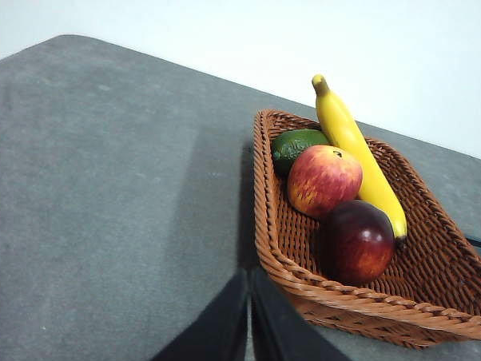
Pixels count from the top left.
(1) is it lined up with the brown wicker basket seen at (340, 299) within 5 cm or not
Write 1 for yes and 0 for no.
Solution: 0
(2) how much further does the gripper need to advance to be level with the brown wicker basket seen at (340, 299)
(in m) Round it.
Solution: 0.07 m
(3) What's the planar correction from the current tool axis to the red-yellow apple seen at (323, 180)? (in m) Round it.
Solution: Right: 0.07 m / down: 0.04 m
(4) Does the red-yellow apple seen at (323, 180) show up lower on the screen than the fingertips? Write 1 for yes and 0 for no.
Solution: 0
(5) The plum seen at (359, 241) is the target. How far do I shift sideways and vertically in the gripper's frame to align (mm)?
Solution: Right: 81 mm / down: 59 mm
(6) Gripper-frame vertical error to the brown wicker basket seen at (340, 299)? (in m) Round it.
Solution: Down: 0.06 m
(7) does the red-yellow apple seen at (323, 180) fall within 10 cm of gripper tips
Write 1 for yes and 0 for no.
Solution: 0
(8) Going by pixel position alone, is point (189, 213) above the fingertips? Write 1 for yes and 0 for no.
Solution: 1
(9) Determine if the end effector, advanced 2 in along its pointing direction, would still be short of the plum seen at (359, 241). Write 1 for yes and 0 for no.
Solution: 1
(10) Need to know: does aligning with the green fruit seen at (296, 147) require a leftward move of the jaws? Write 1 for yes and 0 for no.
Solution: 0
